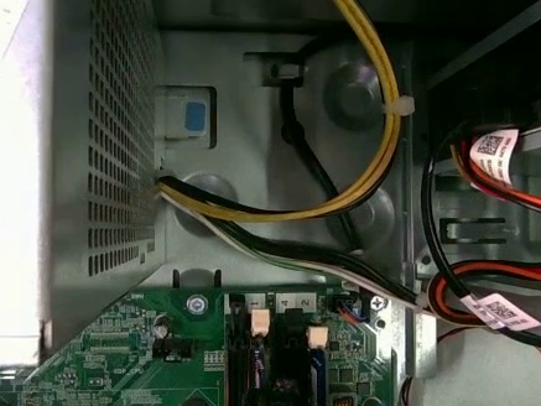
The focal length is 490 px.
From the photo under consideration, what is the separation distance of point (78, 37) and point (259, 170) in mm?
145

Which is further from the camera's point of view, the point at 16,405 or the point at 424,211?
the point at 16,405

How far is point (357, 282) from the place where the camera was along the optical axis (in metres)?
0.193

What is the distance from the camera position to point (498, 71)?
164 mm

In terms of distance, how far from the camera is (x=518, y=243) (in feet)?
0.711

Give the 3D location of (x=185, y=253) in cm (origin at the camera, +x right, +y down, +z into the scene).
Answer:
(-3.6, 2.1, 20.2)

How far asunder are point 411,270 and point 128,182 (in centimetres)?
14.0

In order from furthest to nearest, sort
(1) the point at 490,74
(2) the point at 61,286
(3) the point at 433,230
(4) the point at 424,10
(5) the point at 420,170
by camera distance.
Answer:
(5) the point at 420,170
(4) the point at 424,10
(1) the point at 490,74
(3) the point at 433,230
(2) the point at 61,286

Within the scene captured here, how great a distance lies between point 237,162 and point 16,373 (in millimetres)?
121

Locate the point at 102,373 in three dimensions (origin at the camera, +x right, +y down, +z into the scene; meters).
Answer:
(-0.066, 0.067, 0.186)

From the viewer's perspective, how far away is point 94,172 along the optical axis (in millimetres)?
76

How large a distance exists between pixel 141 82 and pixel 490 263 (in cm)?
12.4

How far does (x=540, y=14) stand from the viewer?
14.4 centimetres

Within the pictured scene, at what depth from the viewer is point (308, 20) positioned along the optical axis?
0.201 meters

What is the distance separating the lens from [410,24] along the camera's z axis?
0.204m

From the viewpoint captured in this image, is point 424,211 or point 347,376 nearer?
point 424,211

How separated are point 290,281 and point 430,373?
71 mm

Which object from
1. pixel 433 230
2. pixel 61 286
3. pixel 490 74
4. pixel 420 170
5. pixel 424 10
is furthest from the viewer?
pixel 420 170

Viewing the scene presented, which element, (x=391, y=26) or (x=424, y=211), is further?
(x=391, y=26)

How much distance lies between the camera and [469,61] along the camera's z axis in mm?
181

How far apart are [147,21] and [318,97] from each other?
90 millimetres

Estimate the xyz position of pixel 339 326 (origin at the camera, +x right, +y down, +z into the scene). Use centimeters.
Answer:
(2.8, 5.0, 20.0)

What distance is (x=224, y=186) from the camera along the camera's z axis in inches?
8.17
